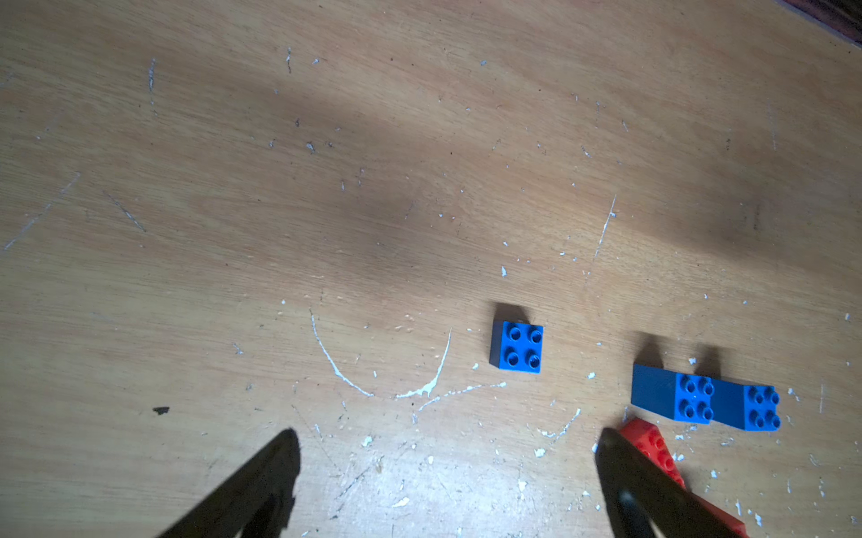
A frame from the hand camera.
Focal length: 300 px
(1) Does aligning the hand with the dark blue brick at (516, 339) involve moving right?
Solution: Yes
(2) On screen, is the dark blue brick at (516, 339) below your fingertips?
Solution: No
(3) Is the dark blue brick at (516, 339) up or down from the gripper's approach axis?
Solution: Down
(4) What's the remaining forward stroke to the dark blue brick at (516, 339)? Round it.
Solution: Roughly 4 inches
